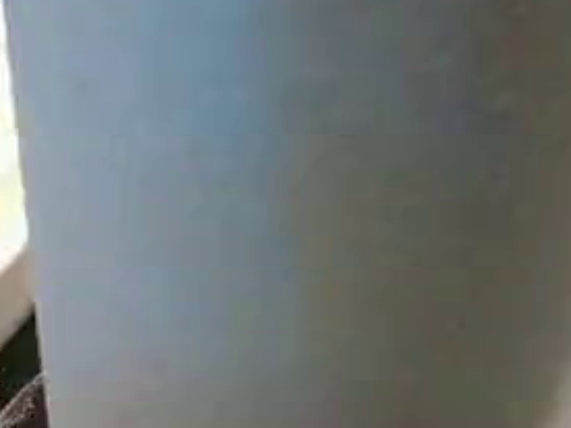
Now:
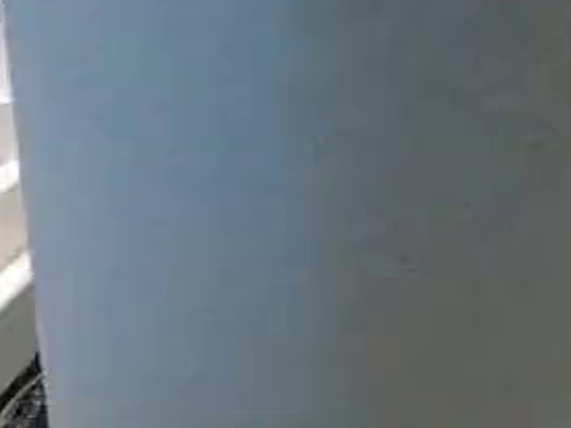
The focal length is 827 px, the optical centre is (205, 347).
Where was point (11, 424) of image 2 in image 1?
on the gripper
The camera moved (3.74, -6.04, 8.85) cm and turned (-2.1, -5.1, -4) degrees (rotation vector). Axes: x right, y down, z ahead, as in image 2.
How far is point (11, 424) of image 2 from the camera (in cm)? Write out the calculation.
Same point in image 1: it moves with the camera, so can't triangulate
Depth by eye ≈ 8.1 cm
